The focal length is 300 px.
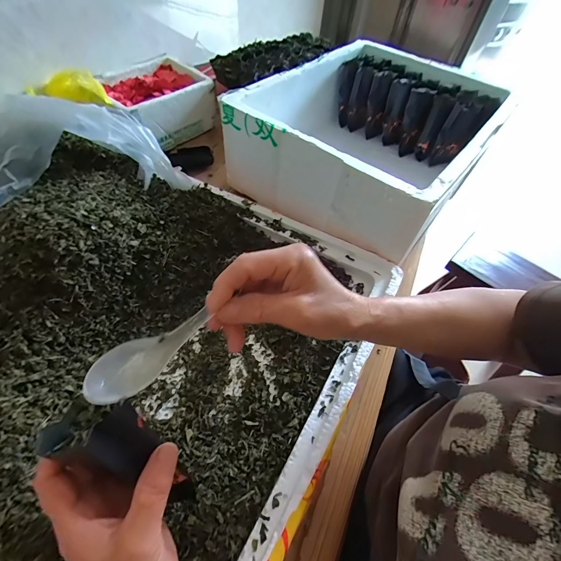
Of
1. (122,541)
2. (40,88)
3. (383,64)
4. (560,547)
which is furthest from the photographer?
(383,64)

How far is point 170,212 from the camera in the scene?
1.437 ft

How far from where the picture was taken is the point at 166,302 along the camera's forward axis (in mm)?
416

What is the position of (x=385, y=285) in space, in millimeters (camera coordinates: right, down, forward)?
(147, 6, 425)

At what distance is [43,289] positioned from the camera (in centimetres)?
31.9

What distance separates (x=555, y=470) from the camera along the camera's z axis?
17.6 centimetres

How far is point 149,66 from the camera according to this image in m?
0.676

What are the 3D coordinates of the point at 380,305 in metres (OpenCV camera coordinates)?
(0.084, 0.021, 0.255)

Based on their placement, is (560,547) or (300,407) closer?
(560,547)

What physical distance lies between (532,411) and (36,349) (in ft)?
1.441

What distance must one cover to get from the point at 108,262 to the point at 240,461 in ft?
0.868

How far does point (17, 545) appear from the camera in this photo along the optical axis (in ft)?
0.778

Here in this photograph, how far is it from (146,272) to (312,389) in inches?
10.31

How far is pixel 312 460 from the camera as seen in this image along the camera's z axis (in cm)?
29.8

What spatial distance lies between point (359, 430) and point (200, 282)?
284mm

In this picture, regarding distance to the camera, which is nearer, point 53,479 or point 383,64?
point 53,479

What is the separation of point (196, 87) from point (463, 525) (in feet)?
2.527

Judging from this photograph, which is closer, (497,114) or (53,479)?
(53,479)

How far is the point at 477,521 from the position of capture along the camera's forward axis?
187 mm

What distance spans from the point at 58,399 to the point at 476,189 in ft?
4.725

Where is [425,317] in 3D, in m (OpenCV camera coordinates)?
(0.131, 0.034, 0.275)

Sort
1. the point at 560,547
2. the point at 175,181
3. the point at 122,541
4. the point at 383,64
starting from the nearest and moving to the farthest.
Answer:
1. the point at 560,547
2. the point at 122,541
3. the point at 175,181
4. the point at 383,64

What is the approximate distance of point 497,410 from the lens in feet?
0.708
